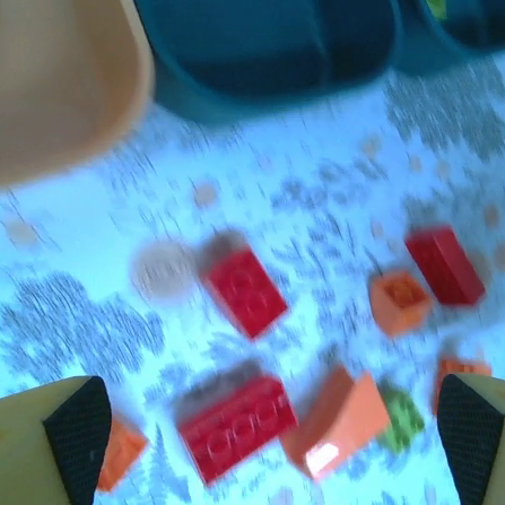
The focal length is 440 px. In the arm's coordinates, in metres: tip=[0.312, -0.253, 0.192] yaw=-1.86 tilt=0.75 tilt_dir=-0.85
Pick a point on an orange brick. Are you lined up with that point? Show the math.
Orange brick: at (127, 443)
Where the gripper would land, going straight down: (136, 341)
Gap right in the picture: about -0.006 m
Gap up in the picture: about -0.050 m
Picture right, in the arm's axes = (cos(yaw), sin(yaw)) = (cos(-1.86), sin(-1.86)) = (-0.285, -0.958)
Picture up, in the arm's axes = (-sin(yaw), cos(yaw)) = (0.958, -0.285)
Move = gap right * picture right + gap up * picture up = -0.006 * (-0.285, -0.958) + (-0.050) * (0.958, -0.285) = (-0.046, 0.020) m
Target = tip + move = (0.312, -0.253) + (-0.046, 0.020) = (0.266, -0.233) m
Length of the move = sqrt((-0.046)^2 + 0.020^2) = 0.050 m
Lined up (within 0.02 m)? 0.050 >= 0.02, so no
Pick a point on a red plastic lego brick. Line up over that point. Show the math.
Red plastic lego brick: at (250, 419)
Where the gripper would land, going straight down: (136, 341)
Gap right in the picture: about 0.060 m
Gap up in the picture: about -0.045 m
Picture right, in the arm's axes = (cos(yaw), sin(yaw)) = (cos(-1.86), sin(-1.86)) = (-0.285, -0.958)
Picture up, in the arm's axes = (-sin(yaw), cos(yaw)) = (0.958, -0.285)
Move = gap right * picture right + gap up * picture up = 0.060 * (-0.285, -0.958) + (-0.045) * (0.958, -0.285) = (-0.060, -0.045) m
Target = tip + move = (0.312, -0.253) + (-0.060, -0.045) = (0.252, -0.298) m
Length of the move = sqrt((-0.060)^2 + (-0.045)^2) = 0.075 m
Lined up before the move (within 0.02 m)? 0.075 >= 0.02, so no
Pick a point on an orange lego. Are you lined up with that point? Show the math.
Orange lego: at (347, 415)
Where the gripper would land, going straight down: (136, 341)
Gap right in the picture: about 0.120 m
Gap up in the picture: about -0.047 m
Picture right, in the arm's axes = (cos(yaw), sin(yaw)) = (cos(-1.86), sin(-1.86)) = (-0.285, -0.958)
Picture up, in the arm's axes = (-sin(yaw), cos(yaw)) = (0.958, -0.285)
Move = gap right * picture right + gap up * picture up = 0.120 * (-0.285, -0.958) + (-0.047) * (0.958, -0.285) = (-0.079, -0.102) m
Target = tip + move = (0.312, -0.253) + (-0.079, -0.102) = (0.233, -0.355) m
Length of the move = sqrt((-0.079)^2 + (-0.102)^2) = 0.129 m
Lined up (within 0.02 m)? 0.129 >= 0.02, so no
